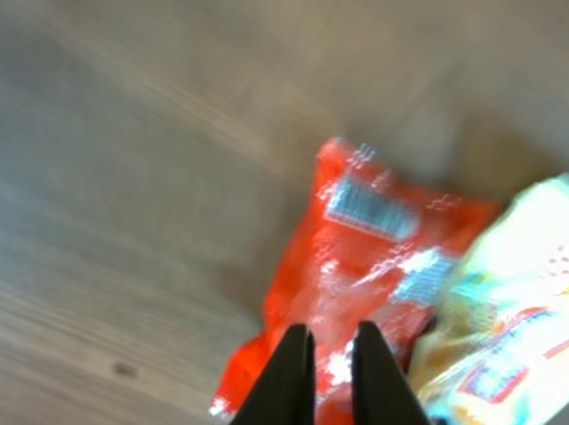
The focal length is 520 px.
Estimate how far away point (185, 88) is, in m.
0.241
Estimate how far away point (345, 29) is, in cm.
24.8
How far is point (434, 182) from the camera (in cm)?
28.6
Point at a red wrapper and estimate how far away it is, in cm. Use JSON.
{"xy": [386, 234], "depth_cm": 25.1}
